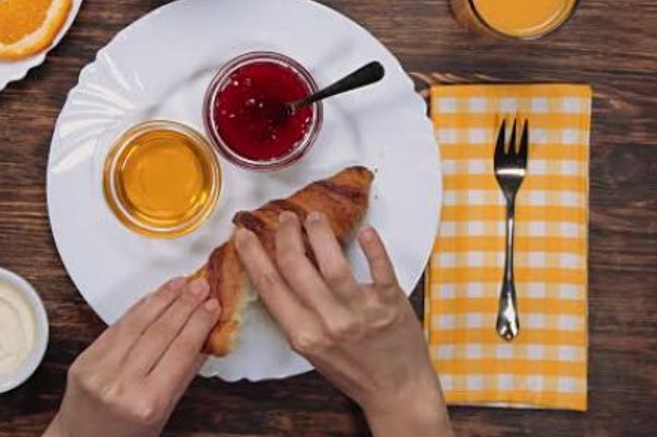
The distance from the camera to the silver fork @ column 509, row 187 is 0.926m.
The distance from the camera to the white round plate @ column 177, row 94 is 0.915m.
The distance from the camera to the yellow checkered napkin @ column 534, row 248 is 0.928m.
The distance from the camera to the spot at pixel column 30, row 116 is 0.939m.
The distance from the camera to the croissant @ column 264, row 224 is 0.886m.
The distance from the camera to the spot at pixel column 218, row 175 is 0.911m.
